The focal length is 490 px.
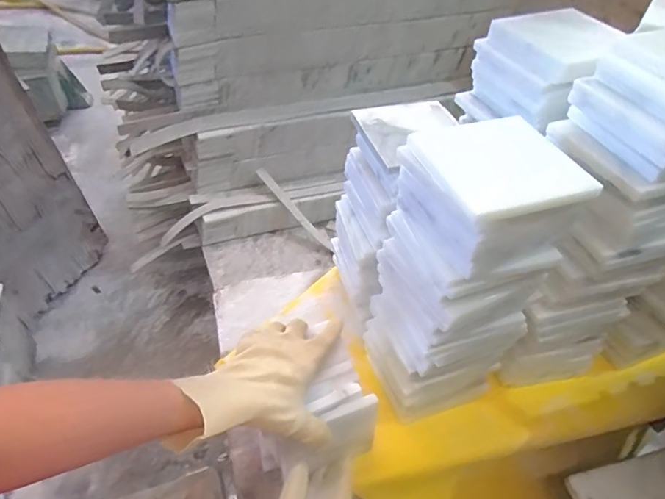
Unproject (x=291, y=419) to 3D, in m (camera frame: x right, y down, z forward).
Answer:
(-0.036, 0.147, 0.426)

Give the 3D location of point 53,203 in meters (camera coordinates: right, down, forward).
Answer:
(-0.882, -0.144, 1.558)

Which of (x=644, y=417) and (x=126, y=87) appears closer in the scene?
(x=644, y=417)

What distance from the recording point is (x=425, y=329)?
0.418 m

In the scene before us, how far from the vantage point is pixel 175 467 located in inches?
51.36

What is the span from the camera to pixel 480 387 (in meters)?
0.572

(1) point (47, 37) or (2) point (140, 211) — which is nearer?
(2) point (140, 211)

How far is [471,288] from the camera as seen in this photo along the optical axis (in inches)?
14.73

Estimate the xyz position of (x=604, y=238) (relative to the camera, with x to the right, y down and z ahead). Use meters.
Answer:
(0.217, -0.009, 0.393)

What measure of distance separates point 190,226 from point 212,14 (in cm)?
58.9

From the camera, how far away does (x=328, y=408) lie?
18.31 inches

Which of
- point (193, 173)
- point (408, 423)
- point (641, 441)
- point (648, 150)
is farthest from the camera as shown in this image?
point (193, 173)

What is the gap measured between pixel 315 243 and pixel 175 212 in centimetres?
44.7

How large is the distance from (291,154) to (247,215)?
0.231 metres

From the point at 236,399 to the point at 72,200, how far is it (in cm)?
150.2

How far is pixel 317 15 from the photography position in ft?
4.541

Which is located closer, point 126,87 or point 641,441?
point 641,441

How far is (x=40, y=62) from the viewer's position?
225.5 cm

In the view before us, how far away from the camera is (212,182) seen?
1.488m

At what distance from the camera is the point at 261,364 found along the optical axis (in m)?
0.447

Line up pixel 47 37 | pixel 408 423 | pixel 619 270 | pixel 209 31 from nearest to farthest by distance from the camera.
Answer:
pixel 619 270
pixel 408 423
pixel 209 31
pixel 47 37

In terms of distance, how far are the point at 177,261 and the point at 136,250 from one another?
0.540 feet

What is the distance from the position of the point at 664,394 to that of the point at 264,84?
1250mm
